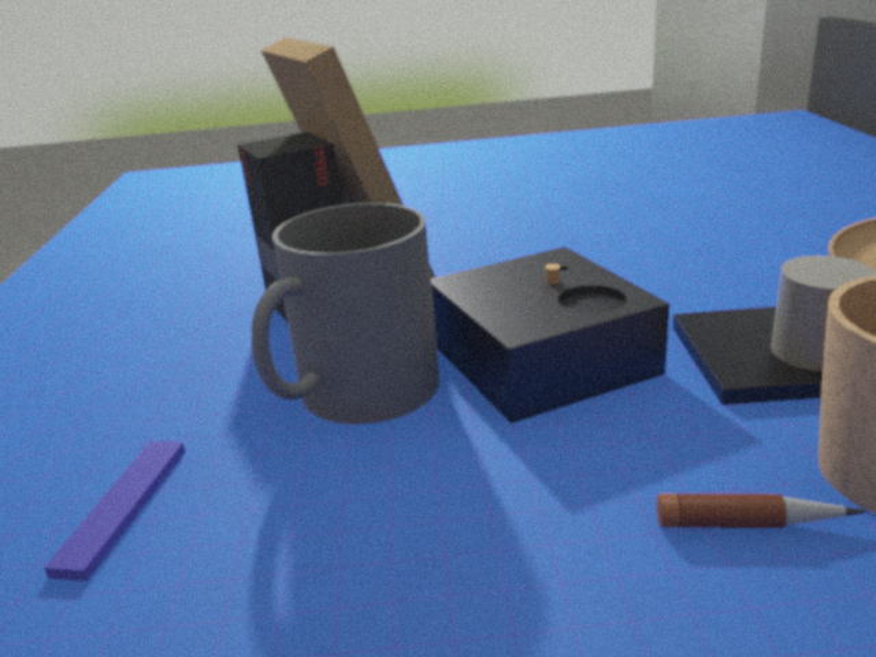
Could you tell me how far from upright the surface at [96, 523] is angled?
90°.
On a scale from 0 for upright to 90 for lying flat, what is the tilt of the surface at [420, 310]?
0°.
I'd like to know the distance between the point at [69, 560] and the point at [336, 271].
19 centimeters.
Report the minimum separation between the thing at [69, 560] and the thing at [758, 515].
26 centimeters.
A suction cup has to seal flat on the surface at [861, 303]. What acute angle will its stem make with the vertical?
87°.
